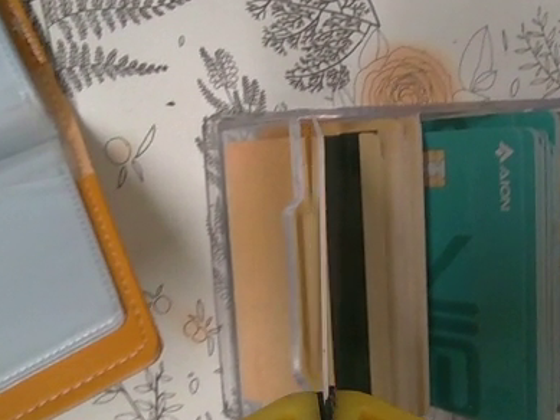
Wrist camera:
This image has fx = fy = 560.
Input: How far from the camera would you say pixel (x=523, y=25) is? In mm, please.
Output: 215 mm
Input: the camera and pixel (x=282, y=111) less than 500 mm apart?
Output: yes
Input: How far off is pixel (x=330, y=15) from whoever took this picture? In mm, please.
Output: 195 mm
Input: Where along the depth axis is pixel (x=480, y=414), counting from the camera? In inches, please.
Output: 6.4 in
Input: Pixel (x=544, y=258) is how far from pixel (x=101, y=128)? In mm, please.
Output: 137 mm
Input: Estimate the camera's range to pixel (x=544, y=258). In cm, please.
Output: 14.7 cm
